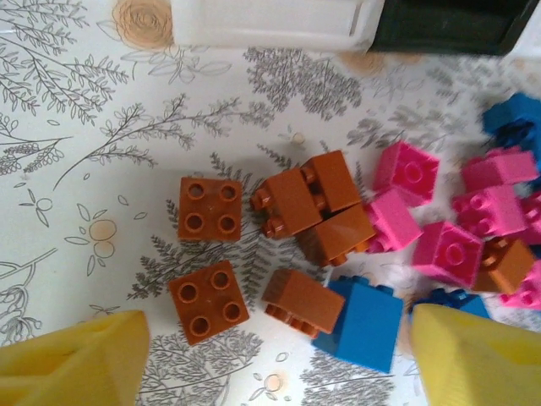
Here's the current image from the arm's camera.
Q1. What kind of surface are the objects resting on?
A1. They are on a white surface printed with grey leafy branches and a few orange flowers.

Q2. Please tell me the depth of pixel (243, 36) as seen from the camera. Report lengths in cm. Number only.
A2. 18.0

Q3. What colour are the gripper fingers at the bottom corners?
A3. Yellow

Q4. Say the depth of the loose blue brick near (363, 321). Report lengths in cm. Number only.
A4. 16.7

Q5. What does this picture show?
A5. Brown, pink and blue toy building bricks lie scattered on a patterned surface between two yellow gripper fingers, with containers at the top edge.

